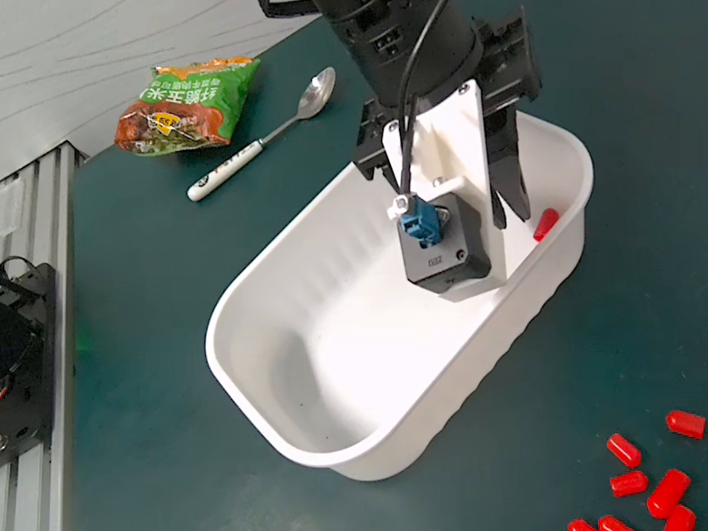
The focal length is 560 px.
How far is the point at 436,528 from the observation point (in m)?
0.305

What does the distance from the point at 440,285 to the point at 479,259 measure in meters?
0.021

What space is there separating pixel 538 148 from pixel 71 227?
0.519 m

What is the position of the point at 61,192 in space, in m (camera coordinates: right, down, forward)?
(-0.331, -0.073, 0.706)

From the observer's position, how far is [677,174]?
1.280 ft

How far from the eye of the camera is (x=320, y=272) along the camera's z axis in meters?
0.426

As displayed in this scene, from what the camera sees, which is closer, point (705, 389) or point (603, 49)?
point (705, 389)

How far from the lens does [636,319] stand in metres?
0.334

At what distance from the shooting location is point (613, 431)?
0.298m

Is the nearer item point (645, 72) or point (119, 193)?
point (645, 72)

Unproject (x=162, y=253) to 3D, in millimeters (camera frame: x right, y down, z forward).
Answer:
(-179, -7, 567)

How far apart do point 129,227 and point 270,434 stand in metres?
0.357

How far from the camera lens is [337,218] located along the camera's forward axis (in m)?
0.426

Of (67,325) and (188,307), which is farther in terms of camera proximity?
(67,325)

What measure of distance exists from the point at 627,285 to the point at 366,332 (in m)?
0.183

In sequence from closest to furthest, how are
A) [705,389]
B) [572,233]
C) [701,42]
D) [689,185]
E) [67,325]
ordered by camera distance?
[705,389] → [572,233] → [689,185] → [701,42] → [67,325]

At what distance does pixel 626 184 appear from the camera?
40.2 cm

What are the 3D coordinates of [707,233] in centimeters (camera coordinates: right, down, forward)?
(23.5, -2.0, 35.1)

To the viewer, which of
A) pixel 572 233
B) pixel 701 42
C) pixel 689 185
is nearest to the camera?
pixel 572 233

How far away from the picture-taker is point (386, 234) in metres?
0.450

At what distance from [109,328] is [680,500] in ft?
1.553

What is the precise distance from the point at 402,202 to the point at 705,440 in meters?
0.206

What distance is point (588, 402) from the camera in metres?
0.314
